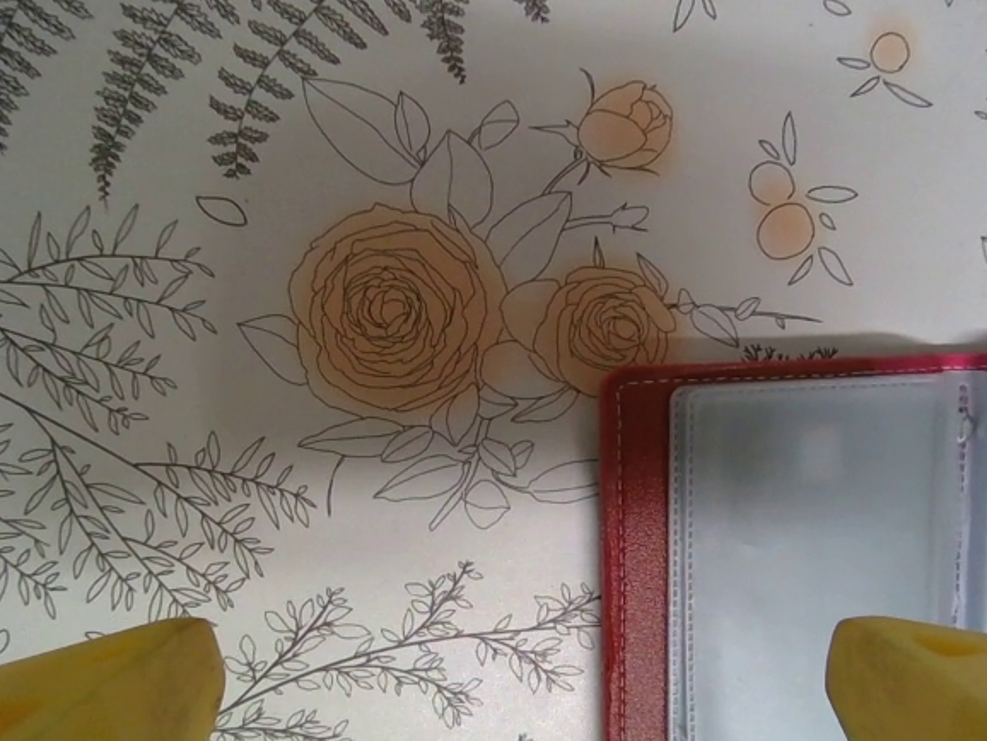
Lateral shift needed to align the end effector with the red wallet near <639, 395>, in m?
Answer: Right by 0.019 m.
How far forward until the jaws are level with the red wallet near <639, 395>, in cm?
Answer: ~5.3 cm.
